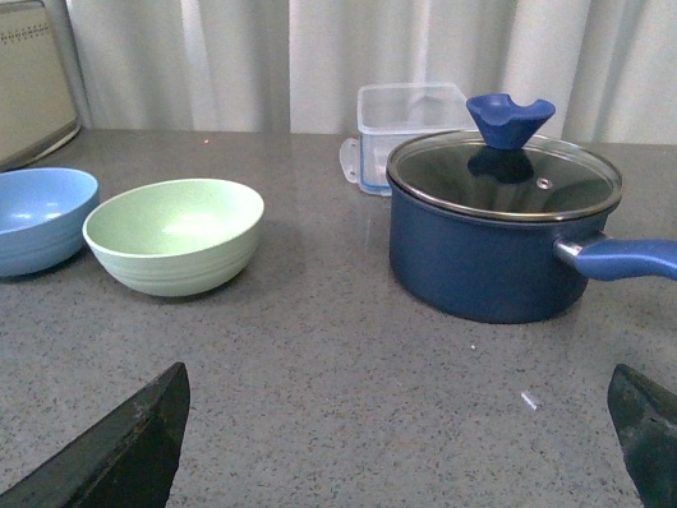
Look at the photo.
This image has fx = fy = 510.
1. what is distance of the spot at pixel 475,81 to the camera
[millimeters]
707 millimeters
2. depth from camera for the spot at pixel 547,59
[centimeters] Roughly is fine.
66 centimeters
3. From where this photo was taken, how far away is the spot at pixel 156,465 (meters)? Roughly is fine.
0.09 meters
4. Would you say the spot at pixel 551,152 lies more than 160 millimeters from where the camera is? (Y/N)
Y
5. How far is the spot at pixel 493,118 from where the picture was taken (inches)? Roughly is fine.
14 inches
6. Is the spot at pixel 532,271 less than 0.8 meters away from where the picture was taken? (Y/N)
Y
